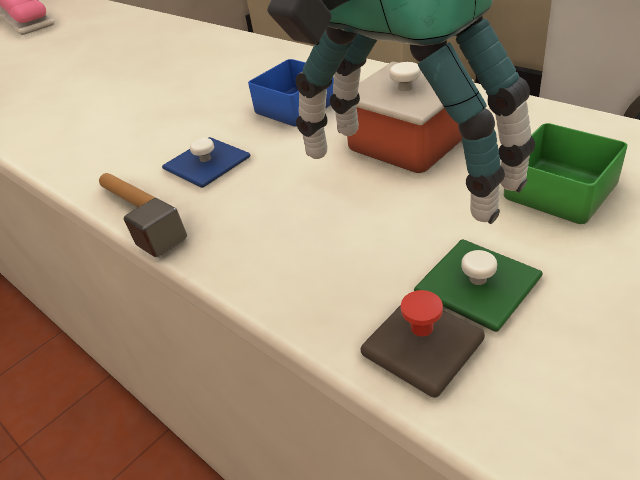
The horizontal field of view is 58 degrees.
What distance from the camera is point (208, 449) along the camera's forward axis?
53.44 inches

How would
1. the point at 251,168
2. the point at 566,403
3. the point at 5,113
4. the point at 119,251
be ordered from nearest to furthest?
the point at 566,403 < the point at 119,251 < the point at 251,168 < the point at 5,113

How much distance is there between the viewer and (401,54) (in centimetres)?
197.5

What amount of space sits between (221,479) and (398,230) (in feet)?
3.434

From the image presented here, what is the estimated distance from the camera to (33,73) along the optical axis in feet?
3.941

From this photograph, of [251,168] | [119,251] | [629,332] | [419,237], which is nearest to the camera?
[629,332]

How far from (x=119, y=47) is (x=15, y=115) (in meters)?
0.306

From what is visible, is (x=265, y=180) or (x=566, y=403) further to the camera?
(x=265, y=180)

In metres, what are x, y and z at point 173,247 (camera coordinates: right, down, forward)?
(-0.178, 0.009, 0.695)

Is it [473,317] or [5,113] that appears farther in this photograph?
[5,113]

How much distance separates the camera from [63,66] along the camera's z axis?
1.210 m

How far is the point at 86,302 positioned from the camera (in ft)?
4.446

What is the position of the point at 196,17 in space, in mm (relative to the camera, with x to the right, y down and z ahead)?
(-751, -1353, 3479)

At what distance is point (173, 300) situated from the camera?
0.875m

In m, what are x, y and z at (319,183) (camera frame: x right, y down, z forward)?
(-0.001, -0.075, 0.759)

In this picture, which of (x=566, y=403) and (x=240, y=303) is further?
(x=240, y=303)

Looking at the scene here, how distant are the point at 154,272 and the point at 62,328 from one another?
54.54 inches

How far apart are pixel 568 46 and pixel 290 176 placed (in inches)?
45.33

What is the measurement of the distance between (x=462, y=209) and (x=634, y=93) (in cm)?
112.4

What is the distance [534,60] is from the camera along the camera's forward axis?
8.612ft

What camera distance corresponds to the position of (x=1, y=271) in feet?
7.012

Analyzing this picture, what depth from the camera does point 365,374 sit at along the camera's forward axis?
0.518 metres

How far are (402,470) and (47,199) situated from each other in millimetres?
622
